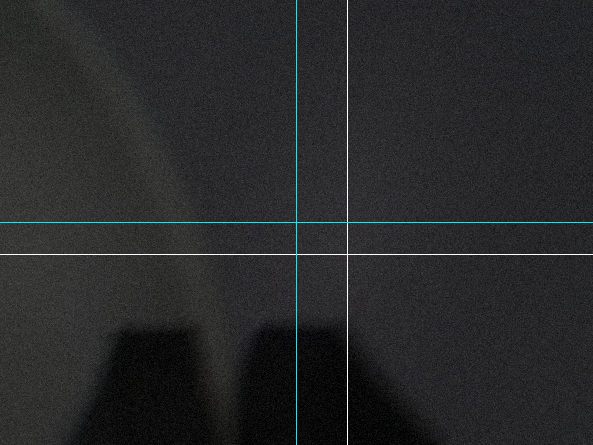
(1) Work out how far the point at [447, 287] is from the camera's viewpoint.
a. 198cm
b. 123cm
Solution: b
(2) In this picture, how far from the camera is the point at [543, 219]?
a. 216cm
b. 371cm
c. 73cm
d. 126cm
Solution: d
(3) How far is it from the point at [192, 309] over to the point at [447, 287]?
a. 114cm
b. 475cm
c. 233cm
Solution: a
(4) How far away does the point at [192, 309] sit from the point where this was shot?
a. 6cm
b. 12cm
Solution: b
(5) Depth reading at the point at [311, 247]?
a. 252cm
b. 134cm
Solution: b
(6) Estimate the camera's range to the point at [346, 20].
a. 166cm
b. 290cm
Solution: a
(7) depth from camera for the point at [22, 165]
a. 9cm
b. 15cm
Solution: b
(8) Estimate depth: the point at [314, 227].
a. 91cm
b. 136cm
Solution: b
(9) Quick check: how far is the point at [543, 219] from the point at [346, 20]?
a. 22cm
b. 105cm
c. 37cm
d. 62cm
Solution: d
